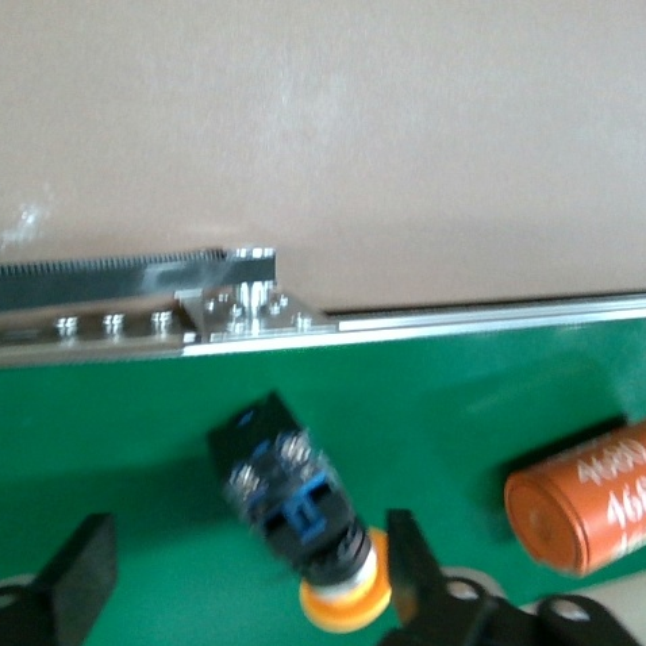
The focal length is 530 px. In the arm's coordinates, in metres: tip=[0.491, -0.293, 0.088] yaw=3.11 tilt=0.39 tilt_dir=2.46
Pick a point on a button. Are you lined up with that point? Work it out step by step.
Button: pixel (302, 507)
Going straight down, the gripper lands at: (246, 512)
Error right in the picture ≈ 0.017 m
Error up in the picture ≈ 0.003 m
Picture right, in the arm's axes = (cos(yaw), sin(yaw)) = (cos(3.11), sin(3.11)) = (-1.000, 0.032)
Picture up, in the arm's axes = (-sin(yaw), cos(yaw)) = (-0.032, -1.000)
Move = error right · picture right + error up · picture up = 0.017 · (-1.000, 0.032) + 0.003 · (-0.032, -1.000) = (-0.017, -0.002) m
Target = tip + move = (0.491, -0.293) + (-0.017, -0.002) = (0.474, -0.295) m
Distance to move = √((-0.017)² + (-0.002)²) = 0.017 m
Lined up (within 0.02 m)? 0.017 < 0.02, so yes
